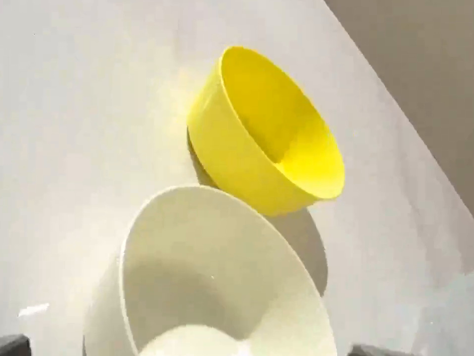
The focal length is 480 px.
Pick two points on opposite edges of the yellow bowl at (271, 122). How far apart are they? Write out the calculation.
Actual size ≈ 9.6 cm
Edges: (211, 73), (308, 204)
Apparent size = √((308 − 211)² + (204 − 73)²) = 163 px
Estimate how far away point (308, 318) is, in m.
0.231
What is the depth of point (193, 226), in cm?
22.6
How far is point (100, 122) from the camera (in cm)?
26.4
